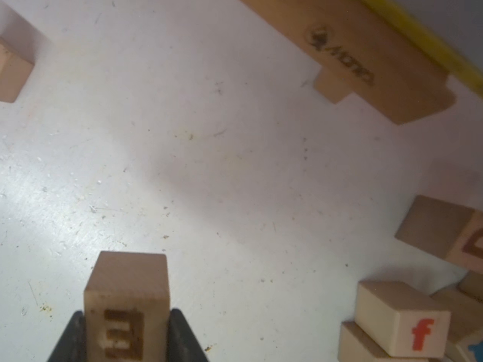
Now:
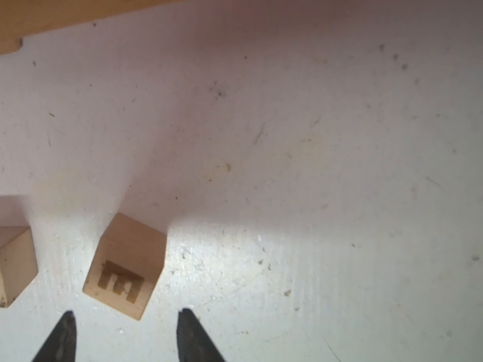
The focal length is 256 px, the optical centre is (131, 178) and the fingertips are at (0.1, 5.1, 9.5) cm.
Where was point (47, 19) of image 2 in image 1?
out of view
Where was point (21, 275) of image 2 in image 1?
[7, 89]
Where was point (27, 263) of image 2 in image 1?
[15, 86]
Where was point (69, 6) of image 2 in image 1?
out of view
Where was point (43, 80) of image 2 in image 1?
out of view
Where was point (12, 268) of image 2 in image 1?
[7, 77]
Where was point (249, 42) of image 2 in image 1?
[253, 76]
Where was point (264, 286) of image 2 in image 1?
[157, 223]
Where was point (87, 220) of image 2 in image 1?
[80, 96]
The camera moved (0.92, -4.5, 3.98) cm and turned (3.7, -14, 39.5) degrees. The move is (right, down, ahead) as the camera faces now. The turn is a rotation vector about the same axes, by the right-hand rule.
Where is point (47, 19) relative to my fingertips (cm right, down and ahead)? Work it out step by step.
In image 1: out of view, so can't triangulate
Depth ≈ 9.5 cm
Right of the camera ≈ -3.1 cm
Down from the camera ≈ -5.5 cm
Offset = (right, down, depth) - fingertips = (-3.1, -5.5, 9.5) - (0.1, 5.1, 9.5) = (-3.2, -10.6, 0.0) cm
Between the fingers? no
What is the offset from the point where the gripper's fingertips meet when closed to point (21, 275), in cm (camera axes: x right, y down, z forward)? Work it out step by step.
In image 1: (7, 89)
Lens distortion: small, but non-square pixels can throw off triangulation
Depth ≈ 14.5 cm
Right of the camera ≈ -6.2 cm
Down from the camera ≈ 5.1 cm
Offset = (right, down, depth) - fingertips = (-6.2, 5.1, 14.5) - (0.1, 5.1, 9.5) = (-6.3, 0.0, 5.0) cm
Between the fingers? no
